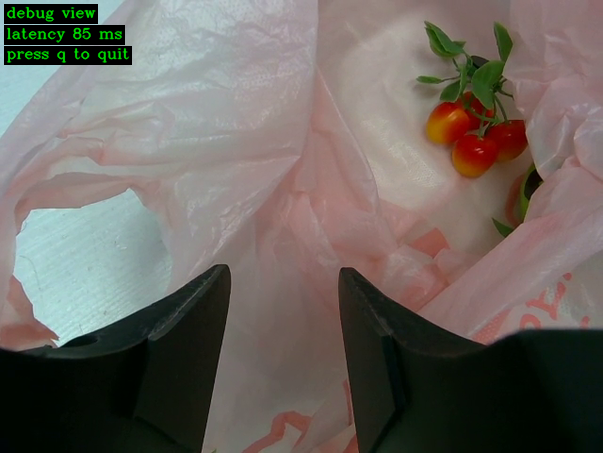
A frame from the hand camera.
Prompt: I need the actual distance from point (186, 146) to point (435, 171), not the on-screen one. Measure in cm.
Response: 15.7cm

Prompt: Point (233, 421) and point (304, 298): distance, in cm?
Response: 6.9cm

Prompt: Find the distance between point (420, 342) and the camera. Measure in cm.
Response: 7.2cm

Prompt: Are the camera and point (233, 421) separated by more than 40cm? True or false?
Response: false

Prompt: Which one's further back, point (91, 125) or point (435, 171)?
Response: point (435, 171)

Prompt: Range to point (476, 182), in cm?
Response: 23.3cm

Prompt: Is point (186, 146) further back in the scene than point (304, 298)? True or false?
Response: false

